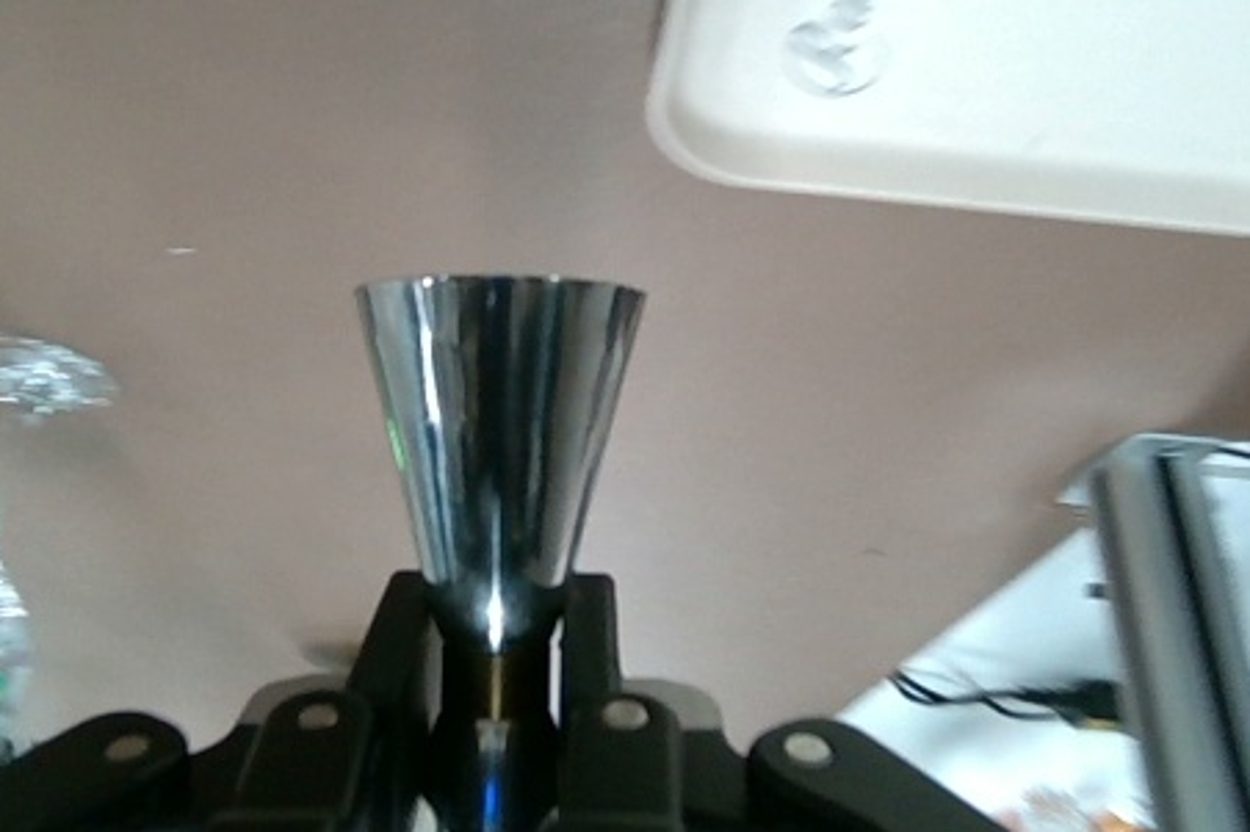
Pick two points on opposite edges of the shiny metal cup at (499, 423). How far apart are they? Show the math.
Real size ≈ 4.9 cm
Endpoints: (499, 277), (499, 650)
Size in the image = 650 - 277 = 373 px
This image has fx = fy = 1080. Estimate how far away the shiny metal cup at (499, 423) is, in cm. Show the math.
Distance from the camera = focal length · real size / size in the image = 1080 · 4.9 / 373 = 14.2 cm
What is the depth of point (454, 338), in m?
0.14
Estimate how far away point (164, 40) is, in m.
0.31
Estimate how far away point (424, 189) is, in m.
0.36
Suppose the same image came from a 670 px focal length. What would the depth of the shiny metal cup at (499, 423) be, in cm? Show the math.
Distance from the camera = focal length · real size / size in the image = 670 · 4.9 / 373 = 8.8 cm
